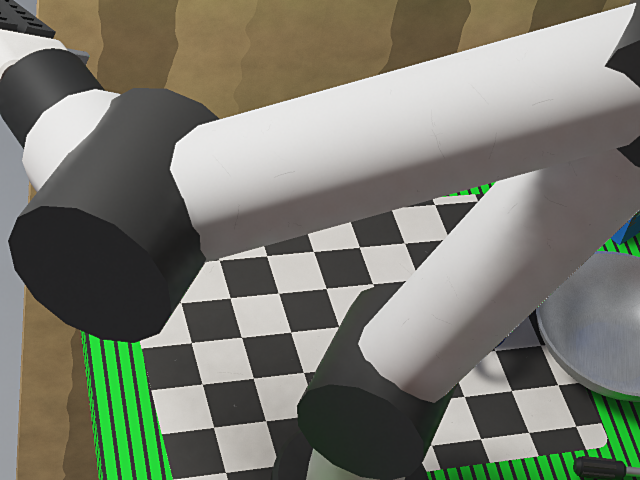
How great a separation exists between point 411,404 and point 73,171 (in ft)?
1.15

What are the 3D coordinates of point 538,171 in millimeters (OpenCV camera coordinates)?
(127, -40, 928)

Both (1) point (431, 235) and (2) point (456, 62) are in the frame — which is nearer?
(2) point (456, 62)

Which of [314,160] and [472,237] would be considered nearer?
[314,160]

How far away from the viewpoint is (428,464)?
1.30 metres

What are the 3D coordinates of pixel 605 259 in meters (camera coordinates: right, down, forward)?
(0.258, 0.018, 1.437)

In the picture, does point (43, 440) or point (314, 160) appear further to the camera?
point (43, 440)

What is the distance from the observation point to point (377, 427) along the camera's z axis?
1.10 metres

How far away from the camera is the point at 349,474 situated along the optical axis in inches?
46.17

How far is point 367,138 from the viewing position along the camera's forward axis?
0.83m

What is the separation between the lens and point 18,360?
95.80 inches

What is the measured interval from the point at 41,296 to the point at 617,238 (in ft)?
2.55

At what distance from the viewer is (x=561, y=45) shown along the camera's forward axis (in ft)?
2.74

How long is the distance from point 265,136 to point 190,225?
0.200ft

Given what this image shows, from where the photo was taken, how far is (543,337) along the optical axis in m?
1.36

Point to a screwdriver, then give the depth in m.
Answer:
[603,468], 1.312 m

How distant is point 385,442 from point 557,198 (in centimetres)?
26.3

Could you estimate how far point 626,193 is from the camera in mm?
902
